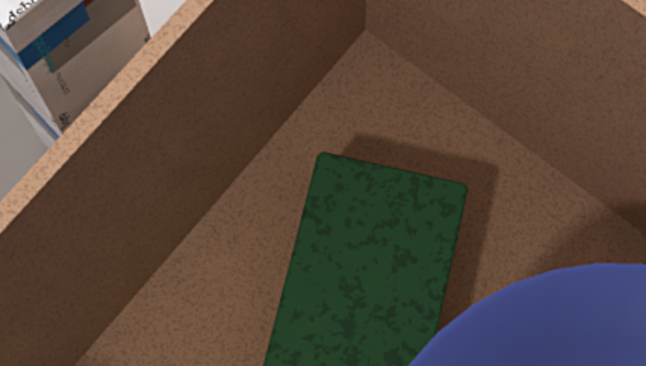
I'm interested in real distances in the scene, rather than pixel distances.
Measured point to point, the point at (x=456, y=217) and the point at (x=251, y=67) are 10.4 centimetres apart.
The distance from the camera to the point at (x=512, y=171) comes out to 60.3 centimetres.
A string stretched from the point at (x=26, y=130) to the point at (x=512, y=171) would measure 20.9 centimetres.
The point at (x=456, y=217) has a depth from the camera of 56.2 centimetres.
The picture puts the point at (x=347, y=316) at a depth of 55.0 centimetres.
